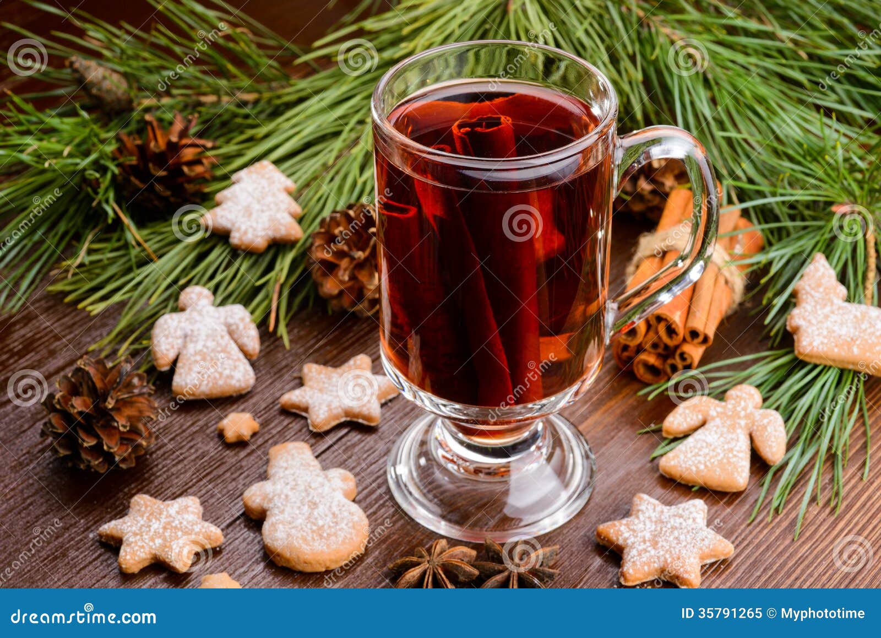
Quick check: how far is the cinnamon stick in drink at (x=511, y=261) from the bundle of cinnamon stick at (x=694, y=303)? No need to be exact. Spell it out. Thirteen centimetres.
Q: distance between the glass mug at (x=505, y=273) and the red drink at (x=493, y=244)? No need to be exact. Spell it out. One centimetre.
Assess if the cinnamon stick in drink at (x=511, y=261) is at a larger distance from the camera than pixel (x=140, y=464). No.
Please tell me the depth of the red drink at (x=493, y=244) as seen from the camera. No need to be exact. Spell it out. Forty-one centimetres.
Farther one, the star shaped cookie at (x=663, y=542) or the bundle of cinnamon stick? The bundle of cinnamon stick.
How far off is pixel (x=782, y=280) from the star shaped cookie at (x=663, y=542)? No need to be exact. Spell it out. Thirteen centimetres.
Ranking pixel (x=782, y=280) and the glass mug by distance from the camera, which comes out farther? Pixel (x=782, y=280).
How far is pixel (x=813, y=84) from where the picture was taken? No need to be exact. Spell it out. Sixty centimetres.
